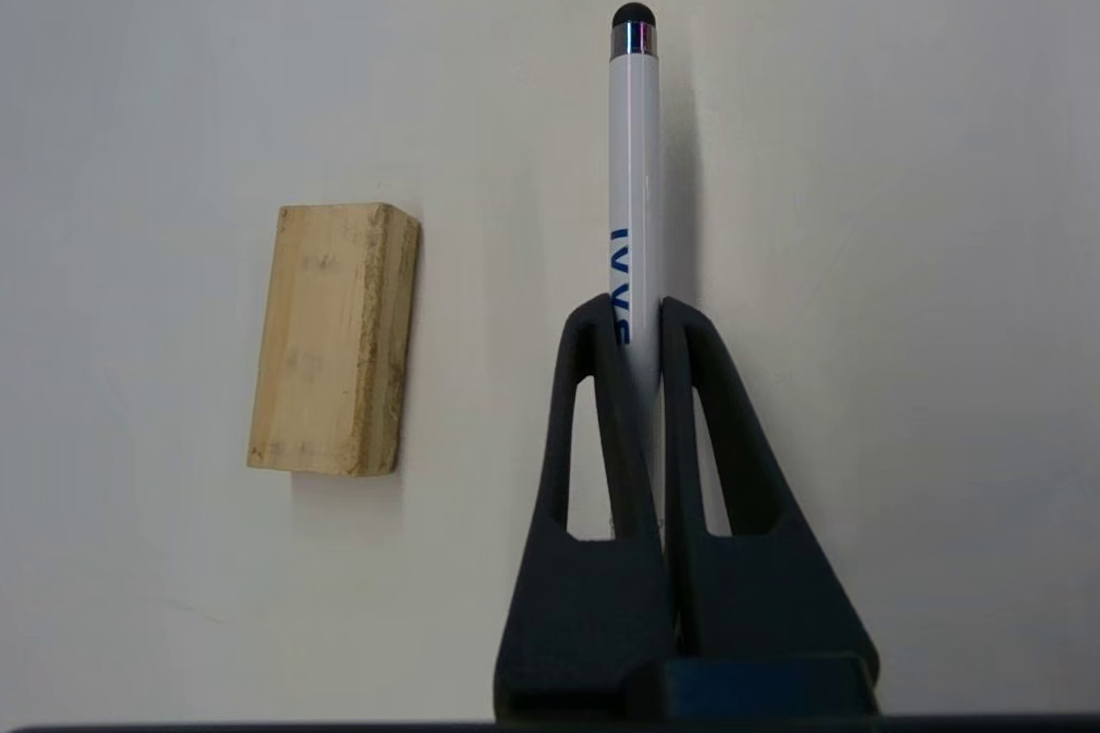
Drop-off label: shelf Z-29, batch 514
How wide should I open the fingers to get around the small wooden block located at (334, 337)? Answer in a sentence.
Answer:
Edge to edge, the small wooden block located at (334, 337) spans 3.1 centimeters.
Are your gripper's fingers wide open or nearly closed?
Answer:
Nearly closed
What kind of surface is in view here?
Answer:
It is a plain, smooth, pale surface.
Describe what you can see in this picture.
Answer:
Two dark gripper fingers are around a white pen with a black rounded tip and blue lettering, with a wooden block lying to the left.
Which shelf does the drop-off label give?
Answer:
Z-29
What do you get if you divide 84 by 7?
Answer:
12
